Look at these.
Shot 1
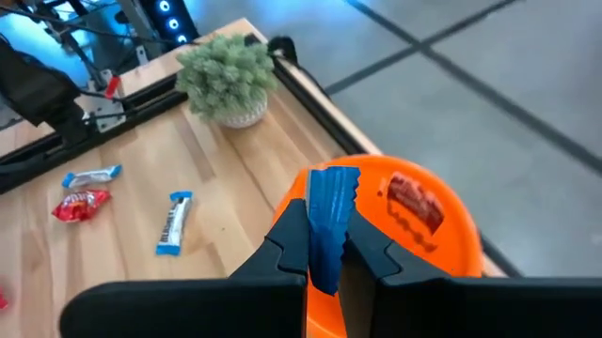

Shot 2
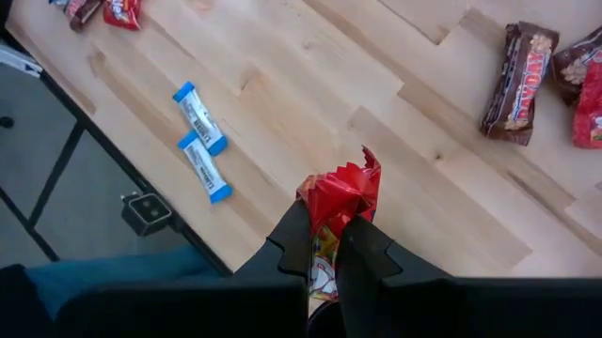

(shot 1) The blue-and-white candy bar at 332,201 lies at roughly 8.3 cm from the camera.
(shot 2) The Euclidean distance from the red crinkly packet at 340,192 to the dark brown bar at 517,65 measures 23.7 cm.
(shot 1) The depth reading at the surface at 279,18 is 224.8 cm.
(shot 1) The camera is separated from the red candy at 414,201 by 29.8 cm.
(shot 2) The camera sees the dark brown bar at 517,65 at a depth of 25.2 cm.
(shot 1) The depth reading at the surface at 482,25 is 184.3 cm.
